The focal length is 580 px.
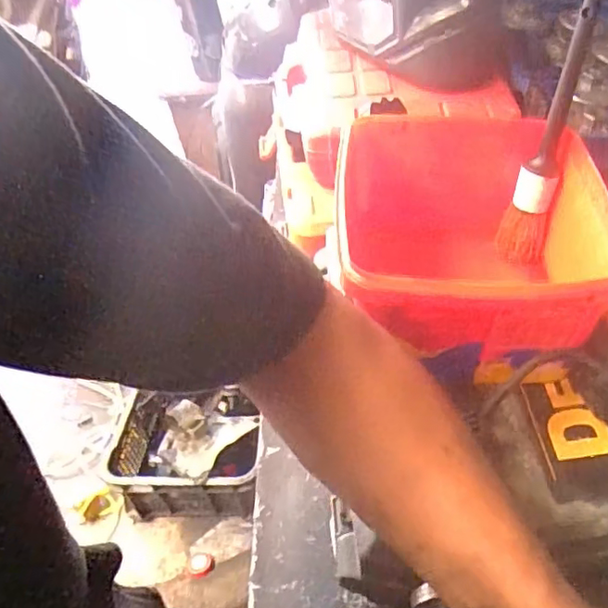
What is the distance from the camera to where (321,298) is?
0.301 m

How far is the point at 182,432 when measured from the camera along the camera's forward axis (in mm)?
1415

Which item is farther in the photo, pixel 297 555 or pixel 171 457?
pixel 171 457

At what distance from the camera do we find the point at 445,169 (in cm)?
47.8

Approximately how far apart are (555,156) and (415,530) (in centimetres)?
31.9

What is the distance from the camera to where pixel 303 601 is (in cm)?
43.7

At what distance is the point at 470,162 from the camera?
0.468m

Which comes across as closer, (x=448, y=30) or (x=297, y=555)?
(x=297, y=555)

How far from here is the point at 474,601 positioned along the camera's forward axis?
0.876ft

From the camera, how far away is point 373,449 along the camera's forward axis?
0.284 m

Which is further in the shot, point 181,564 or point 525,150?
point 181,564

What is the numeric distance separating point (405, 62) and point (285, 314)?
1.359 feet

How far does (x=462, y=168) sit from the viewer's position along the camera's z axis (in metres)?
0.474

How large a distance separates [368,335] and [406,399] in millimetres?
41

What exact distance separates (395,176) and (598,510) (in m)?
0.310

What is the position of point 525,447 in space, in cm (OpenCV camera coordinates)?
(15.8, 10.1, 38.6)

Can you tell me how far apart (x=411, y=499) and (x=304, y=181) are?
44.5 centimetres

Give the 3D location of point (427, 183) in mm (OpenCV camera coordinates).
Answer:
(111, -105, 495)

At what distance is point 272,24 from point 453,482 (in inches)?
41.02

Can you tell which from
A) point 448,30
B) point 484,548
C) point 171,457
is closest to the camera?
point 484,548

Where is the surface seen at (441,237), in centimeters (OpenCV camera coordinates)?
(13.4, -6.3, 53.6)

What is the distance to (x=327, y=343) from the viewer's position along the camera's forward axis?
0.988ft

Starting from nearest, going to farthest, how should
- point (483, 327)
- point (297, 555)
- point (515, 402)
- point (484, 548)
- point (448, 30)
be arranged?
point (484, 548) → point (483, 327) → point (515, 402) → point (297, 555) → point (448, 30)
